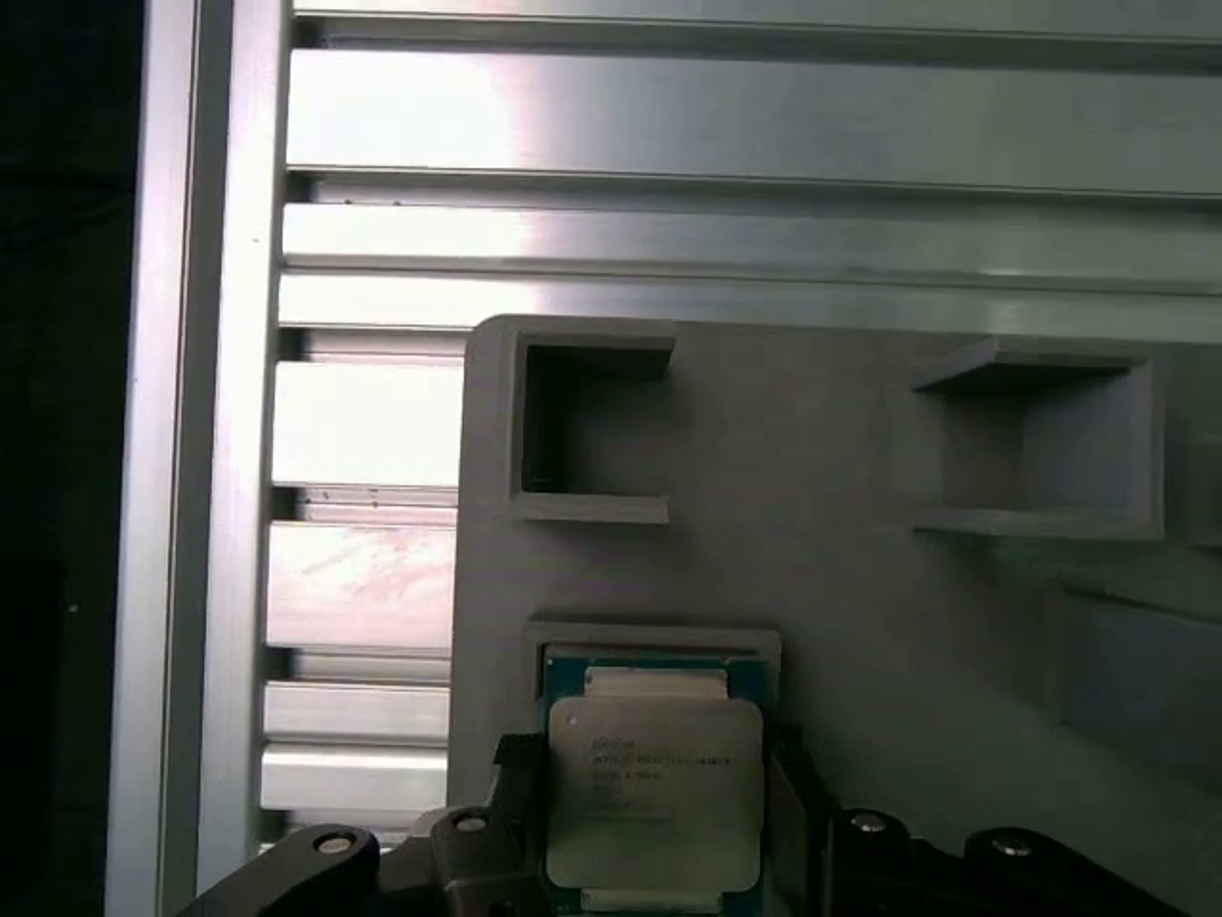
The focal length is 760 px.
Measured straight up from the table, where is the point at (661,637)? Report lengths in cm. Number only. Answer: 1.7
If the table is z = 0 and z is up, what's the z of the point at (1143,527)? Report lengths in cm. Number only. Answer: 4.8
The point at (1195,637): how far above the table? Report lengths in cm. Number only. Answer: 5.1
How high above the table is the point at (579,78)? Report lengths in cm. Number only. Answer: 0.0
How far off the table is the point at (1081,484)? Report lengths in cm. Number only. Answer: 3.1
